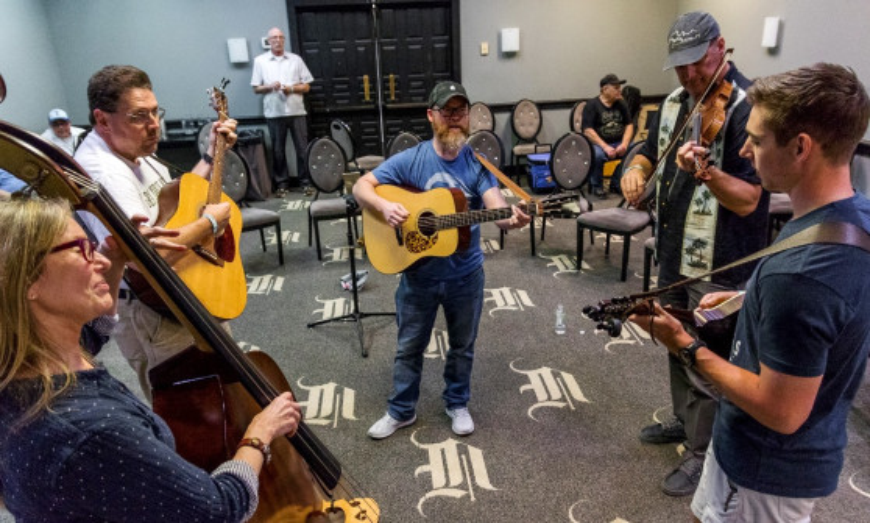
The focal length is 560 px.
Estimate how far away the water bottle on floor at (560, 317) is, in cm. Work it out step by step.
Endpoints: (560, 303), (560, 334)
Physical span ~ 21.5 cm
Apparent span = 334 - 303 = 31 px
Distance = focal length * physical span / apparent span = 560 * 21.5 / 31 = 388.4 cm
